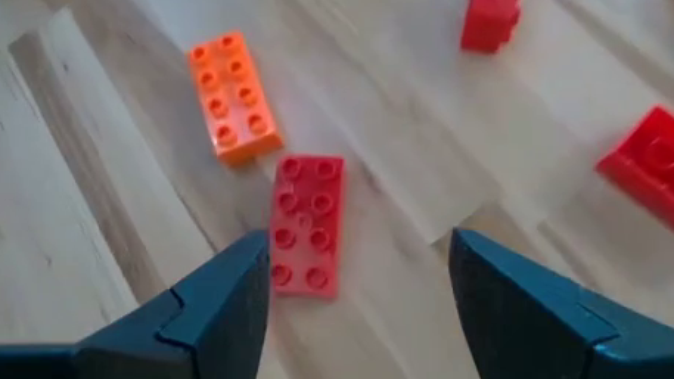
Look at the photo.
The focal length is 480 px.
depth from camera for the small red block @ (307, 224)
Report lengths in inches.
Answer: 8.5 in
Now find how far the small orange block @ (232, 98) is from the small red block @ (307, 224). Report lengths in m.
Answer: 0.076 m
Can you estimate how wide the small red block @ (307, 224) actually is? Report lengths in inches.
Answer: 1.2 in
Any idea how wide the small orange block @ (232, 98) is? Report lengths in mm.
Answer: 32 mm
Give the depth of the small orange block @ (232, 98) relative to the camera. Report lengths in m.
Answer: 0.240 m
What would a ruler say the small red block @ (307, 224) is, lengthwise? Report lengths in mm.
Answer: 63 mm
